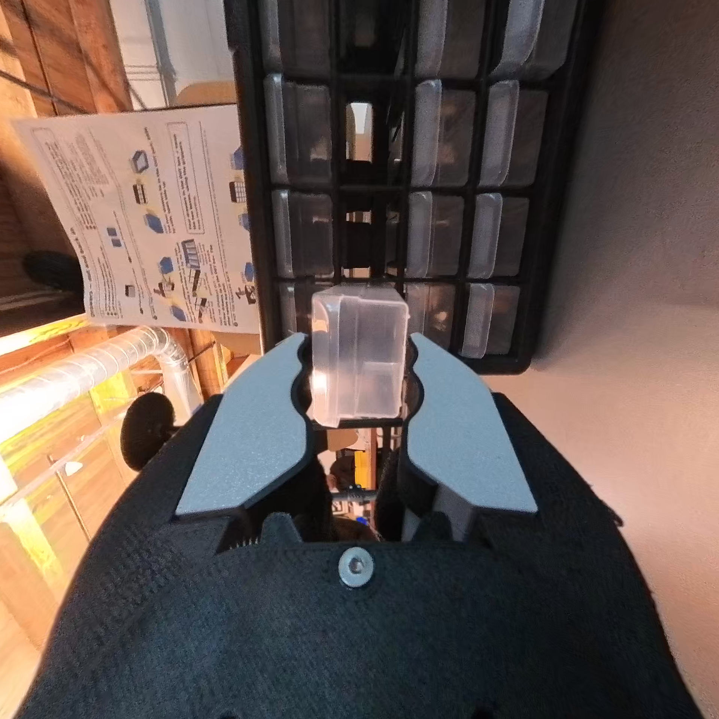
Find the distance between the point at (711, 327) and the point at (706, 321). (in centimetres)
0.4 centimetres.
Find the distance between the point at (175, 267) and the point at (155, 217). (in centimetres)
7.0 centimetres.
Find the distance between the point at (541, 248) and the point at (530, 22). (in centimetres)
11.9 centimetres.
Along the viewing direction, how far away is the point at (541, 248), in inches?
8.2 inches.
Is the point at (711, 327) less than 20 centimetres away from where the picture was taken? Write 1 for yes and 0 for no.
1
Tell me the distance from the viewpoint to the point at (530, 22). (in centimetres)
16.2 centimetres.
